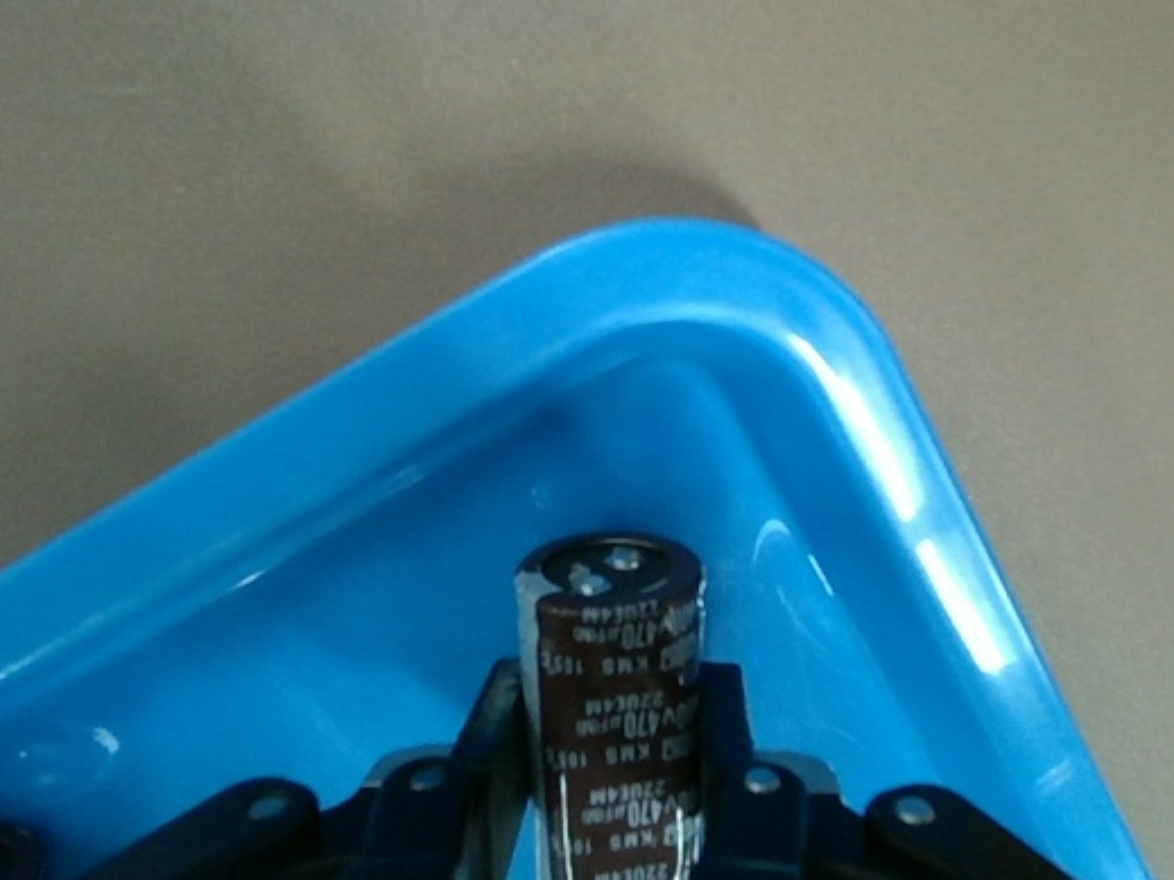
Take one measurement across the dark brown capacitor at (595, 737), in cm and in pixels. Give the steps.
True size ≈ 2.6 cm
Opposite edges: (530, 737), (697, 737)
Size in pixels = 697 - 530 = 167 px
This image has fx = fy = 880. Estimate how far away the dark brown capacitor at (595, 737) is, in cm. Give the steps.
Depth = focal length · true size / size in pixels = 880 · 2.6 / 167 = 13.7 cm
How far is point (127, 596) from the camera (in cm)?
11.8
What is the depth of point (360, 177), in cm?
13.8
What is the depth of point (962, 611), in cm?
13.2
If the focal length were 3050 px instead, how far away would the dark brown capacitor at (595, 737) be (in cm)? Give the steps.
Depth = focal length · true size / size in pixels = 3050 · 2.6 / 167 = 47.5 cm
